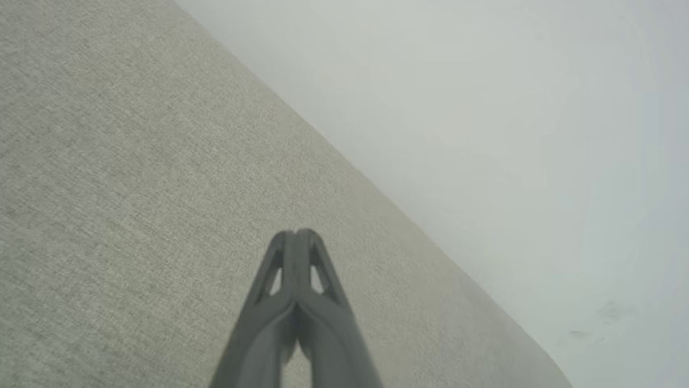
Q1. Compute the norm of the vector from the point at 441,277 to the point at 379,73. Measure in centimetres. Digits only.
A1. 32.6

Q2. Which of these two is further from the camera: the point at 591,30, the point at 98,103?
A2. point at 591,30

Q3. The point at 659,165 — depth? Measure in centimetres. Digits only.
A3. 67.5

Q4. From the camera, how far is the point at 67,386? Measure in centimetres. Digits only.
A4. 13.9

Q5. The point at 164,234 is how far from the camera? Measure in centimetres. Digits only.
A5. 20.6

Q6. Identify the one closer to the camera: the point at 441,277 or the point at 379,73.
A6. point at 441,277

